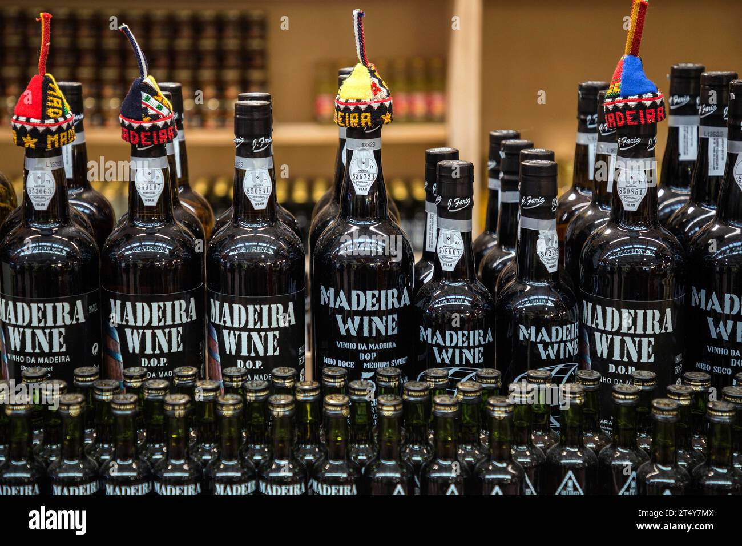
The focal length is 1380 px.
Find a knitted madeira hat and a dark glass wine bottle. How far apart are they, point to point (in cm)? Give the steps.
Knitted madeira hat: at (43, 107), depth ≈ 101.5 cm
Dark glass wine bottle: at (633, 276), depth ≈ 102.9 cm
Offset across the image ≈ 45.4 cm
Depth offset = 102.9 − 101.5 = 1.4 cm
Straight-line distance = √(offset across the image² + depth offset²) = √(45.4² + 1.4²) = 45.4 cm
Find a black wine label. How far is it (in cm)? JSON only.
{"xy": [631, 342], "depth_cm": 103.0}
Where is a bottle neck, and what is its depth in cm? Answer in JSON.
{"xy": [635, 177], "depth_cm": 103.6}
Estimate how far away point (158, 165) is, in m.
1.047
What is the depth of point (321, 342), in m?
1.083
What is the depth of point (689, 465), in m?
0.934
